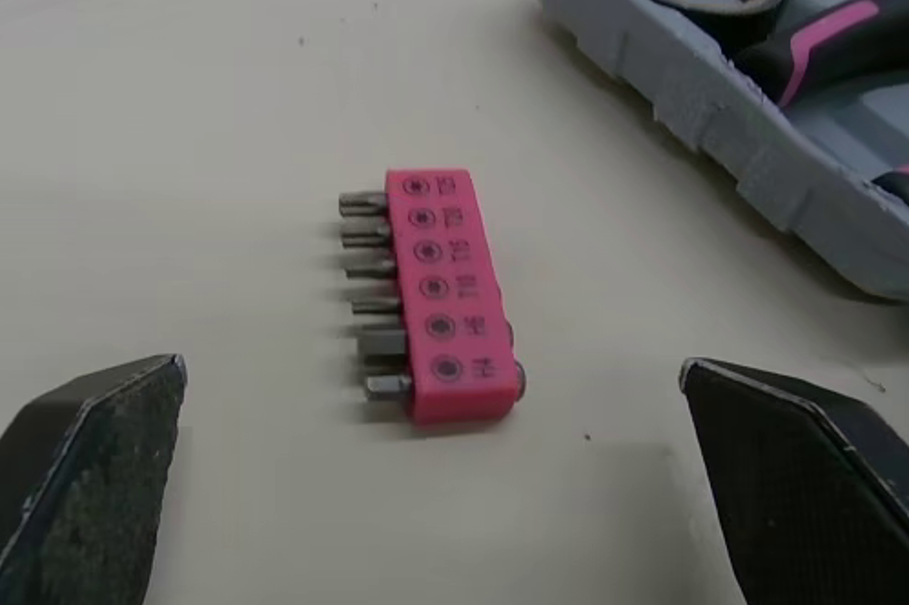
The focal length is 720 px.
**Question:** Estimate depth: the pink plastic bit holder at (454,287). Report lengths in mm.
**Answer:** Maybe 110 mm.

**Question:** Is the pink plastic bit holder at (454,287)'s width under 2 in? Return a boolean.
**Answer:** true

